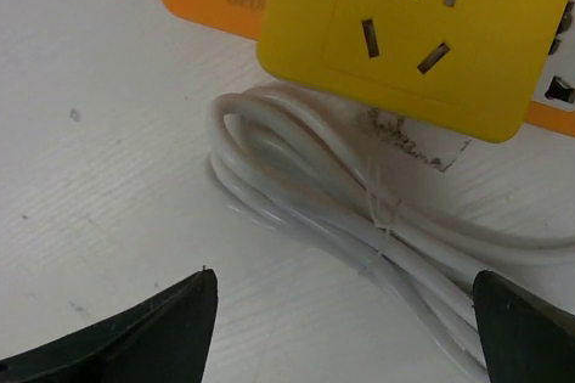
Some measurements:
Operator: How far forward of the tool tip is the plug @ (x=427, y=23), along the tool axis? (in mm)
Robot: Around 42mm forward.
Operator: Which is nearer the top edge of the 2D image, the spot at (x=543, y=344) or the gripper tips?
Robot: The gripper tips are nearer the top of the 2D image than the spot at (x=543, y=344).
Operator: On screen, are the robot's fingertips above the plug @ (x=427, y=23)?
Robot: No.
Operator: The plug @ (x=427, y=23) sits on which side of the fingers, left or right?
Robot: Going by the photo, right.
